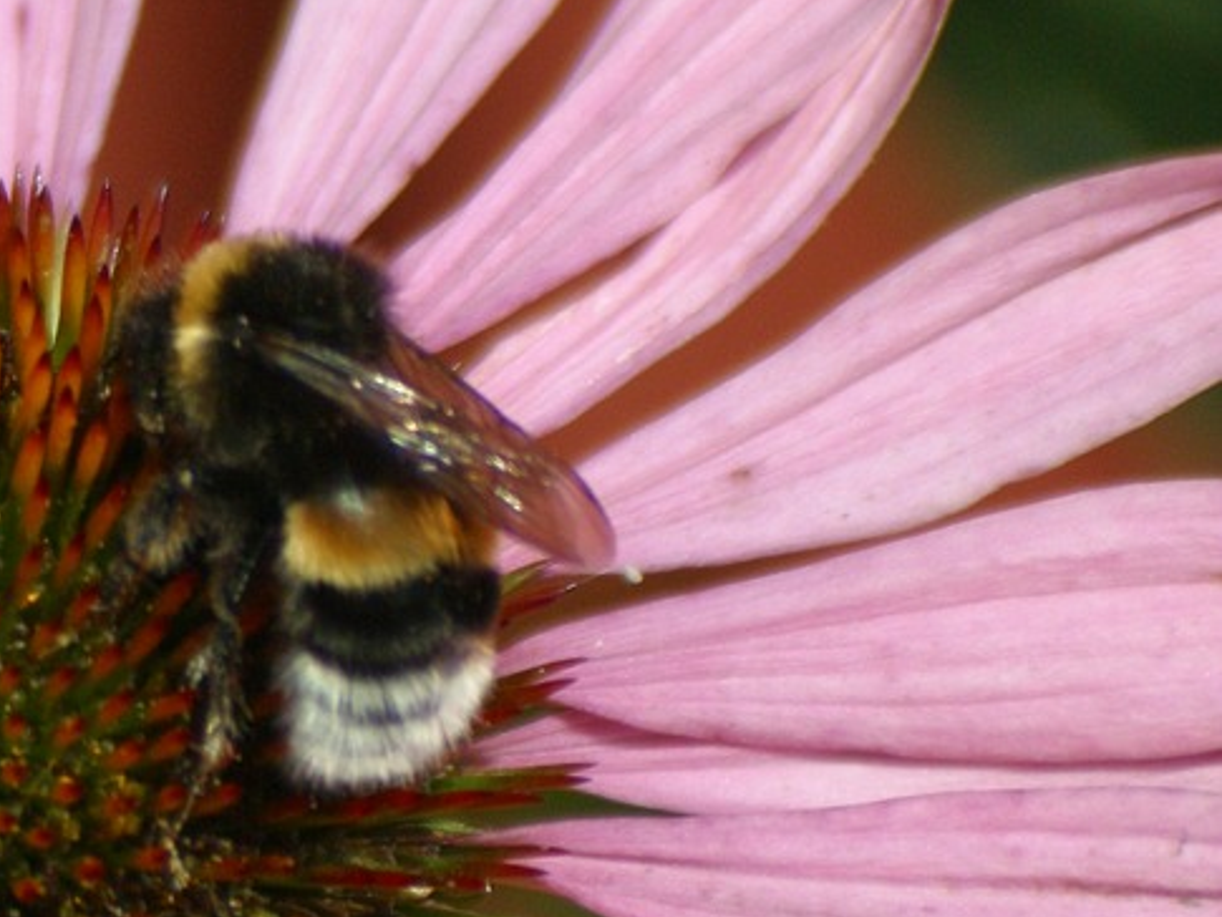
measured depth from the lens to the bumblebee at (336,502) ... 12.4 cm
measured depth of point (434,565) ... 12.3 cm
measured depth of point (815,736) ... 12.5 cm
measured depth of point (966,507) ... 12.5 cm
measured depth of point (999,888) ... 11.8 cm
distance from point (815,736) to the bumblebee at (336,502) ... 1.5 cm
